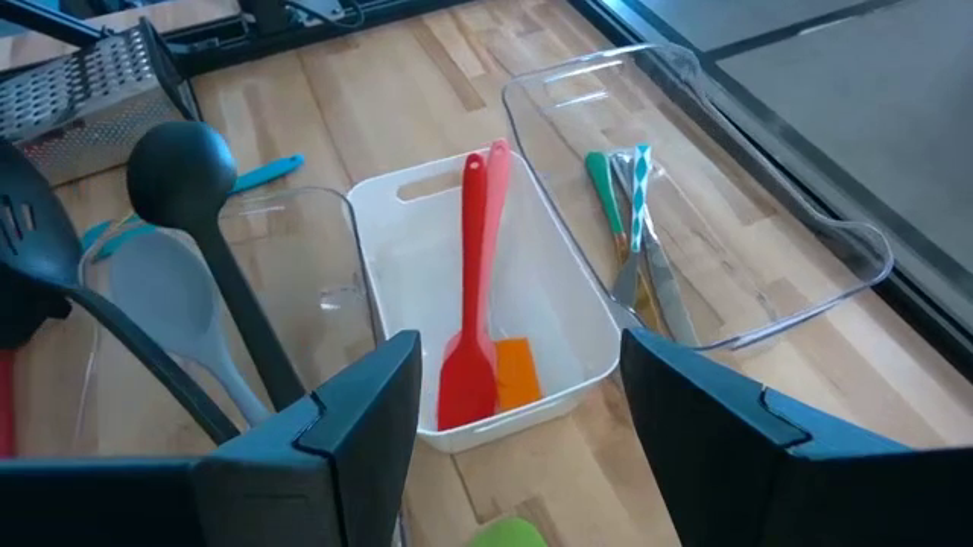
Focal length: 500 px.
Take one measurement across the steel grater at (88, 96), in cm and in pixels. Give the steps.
Actual size ≈ 12.1 cm
Edge pixels: (70, 54), (119, 164)
Size in the image = √((119 - 70)² + (164 - 54)²) = 120 px
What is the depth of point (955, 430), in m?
0.333
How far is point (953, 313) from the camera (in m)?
0.364
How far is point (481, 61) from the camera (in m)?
0.579
